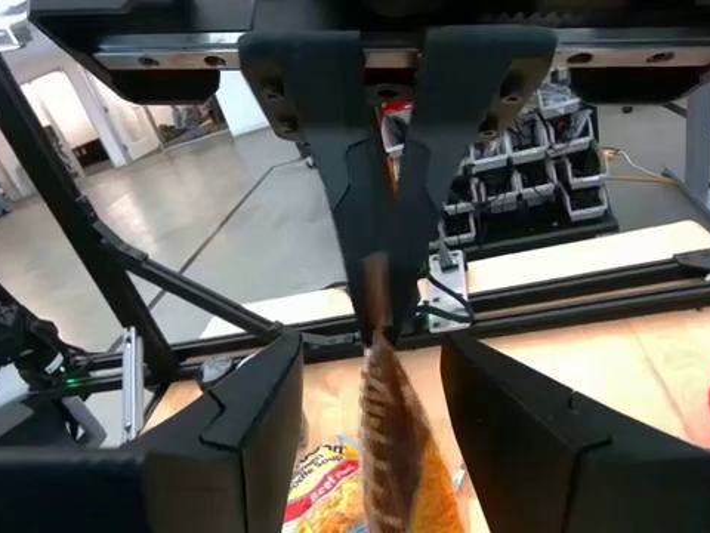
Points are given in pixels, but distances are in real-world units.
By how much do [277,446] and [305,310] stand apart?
0.68m

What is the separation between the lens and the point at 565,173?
6.798ft

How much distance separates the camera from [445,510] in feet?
0.33

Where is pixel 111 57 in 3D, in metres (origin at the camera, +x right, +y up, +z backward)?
(-0.070, 0.060, -0.132)

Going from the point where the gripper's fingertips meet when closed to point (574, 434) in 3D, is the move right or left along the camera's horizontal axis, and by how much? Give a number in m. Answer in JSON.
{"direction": "right", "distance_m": 0.025}

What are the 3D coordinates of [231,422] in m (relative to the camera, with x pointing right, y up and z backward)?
(-0.017, -0.021, -0.063)

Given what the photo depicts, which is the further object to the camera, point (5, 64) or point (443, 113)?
point (5, 64)

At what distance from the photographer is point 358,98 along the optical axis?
114mm

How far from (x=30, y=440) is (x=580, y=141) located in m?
2.18

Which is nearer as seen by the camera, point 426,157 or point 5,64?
point 426,157

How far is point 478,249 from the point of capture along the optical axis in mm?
2225

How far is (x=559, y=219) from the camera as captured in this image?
216.1 centimetres

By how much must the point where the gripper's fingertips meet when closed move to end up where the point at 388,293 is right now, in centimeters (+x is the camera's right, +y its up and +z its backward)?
(0.5, 1.2, -1.1)

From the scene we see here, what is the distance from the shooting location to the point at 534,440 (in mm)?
69

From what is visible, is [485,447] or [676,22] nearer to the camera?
[485,447]

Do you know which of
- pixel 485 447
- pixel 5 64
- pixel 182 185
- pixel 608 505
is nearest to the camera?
pixel 608 505

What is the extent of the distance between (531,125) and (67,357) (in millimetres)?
1929

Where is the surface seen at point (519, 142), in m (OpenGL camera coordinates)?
(0.695, 0.524, -2.072)

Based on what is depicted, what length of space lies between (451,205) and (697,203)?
43.25 inches

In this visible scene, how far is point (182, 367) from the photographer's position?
0.70 m

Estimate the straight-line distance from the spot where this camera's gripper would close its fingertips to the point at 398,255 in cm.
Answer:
2.5

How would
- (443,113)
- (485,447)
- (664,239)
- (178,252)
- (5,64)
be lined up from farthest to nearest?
(178,252)
(664,239)
(5,64)
(443,113)
(485,447)

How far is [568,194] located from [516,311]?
66.77 inches

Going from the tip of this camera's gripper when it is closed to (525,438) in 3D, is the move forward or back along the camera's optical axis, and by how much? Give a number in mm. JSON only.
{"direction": "back", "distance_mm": 38}

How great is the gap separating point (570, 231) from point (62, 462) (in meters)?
2.31

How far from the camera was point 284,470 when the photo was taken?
0.272 feet

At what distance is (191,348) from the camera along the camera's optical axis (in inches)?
28.41
